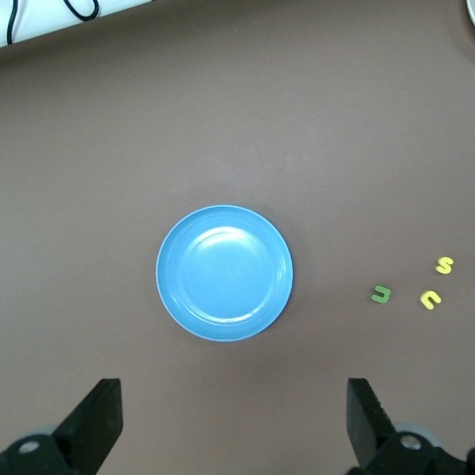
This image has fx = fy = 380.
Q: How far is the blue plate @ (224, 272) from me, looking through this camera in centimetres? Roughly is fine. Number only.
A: 57
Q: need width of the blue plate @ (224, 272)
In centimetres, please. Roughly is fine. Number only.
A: 20
